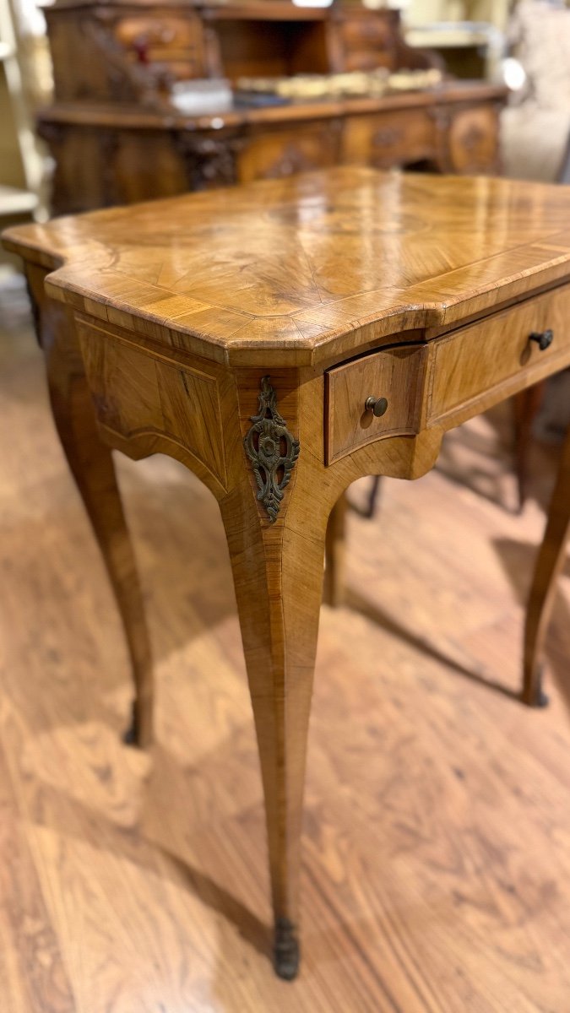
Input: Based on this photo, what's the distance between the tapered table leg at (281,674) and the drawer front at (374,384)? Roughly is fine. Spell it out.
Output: Thirty-three centimetres
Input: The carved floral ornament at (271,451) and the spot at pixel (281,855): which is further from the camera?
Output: The spot at pixel (281,855)
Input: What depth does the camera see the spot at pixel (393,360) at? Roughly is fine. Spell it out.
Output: One hundred seven centimetres
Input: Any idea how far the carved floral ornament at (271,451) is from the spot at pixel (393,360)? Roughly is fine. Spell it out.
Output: Seventeen centimetres
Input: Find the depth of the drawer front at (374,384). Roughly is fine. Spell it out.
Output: One hundred six centimetres
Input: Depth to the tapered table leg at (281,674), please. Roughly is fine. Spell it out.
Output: One hundred thirteen centimetres
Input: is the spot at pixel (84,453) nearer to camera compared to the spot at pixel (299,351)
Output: No
